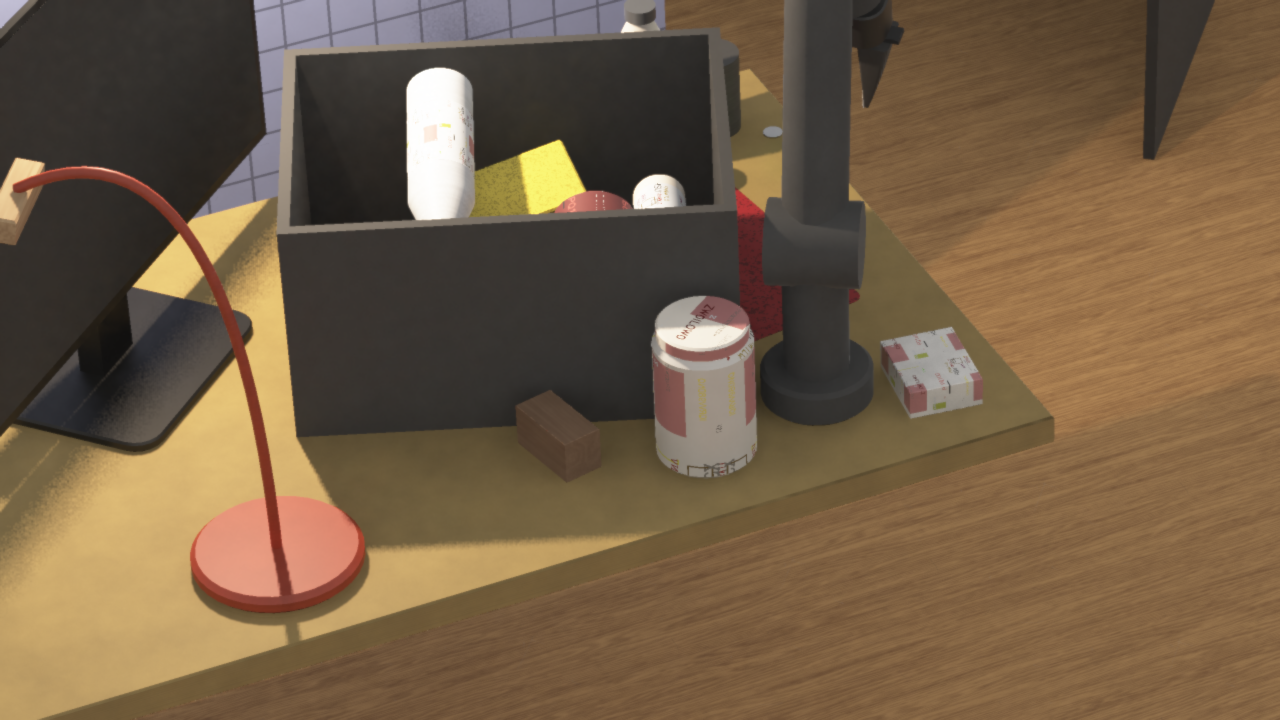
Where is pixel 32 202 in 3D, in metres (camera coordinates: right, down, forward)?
(-0.503, -0.130, 4.039)

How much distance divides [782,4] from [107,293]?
193.9 cm

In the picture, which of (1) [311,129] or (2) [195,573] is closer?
(2) [195,573]

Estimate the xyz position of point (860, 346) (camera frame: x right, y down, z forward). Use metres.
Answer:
(0.198, -0.012, 4.380)

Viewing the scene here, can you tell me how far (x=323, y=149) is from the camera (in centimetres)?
452.4

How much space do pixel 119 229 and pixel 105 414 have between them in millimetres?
167

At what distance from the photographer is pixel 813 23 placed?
13.763ft

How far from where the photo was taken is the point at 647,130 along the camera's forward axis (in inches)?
178.17

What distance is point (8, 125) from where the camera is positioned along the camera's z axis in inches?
162.85

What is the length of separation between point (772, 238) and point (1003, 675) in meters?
0.96

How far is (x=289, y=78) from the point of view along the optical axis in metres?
4.43

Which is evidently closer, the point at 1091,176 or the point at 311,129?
the point at 311,129

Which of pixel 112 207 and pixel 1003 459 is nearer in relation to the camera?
pixel 112 207

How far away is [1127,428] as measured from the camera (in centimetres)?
541.0

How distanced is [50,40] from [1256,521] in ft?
5.45

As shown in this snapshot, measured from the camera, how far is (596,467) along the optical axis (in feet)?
14.12

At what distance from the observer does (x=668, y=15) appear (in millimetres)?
6146
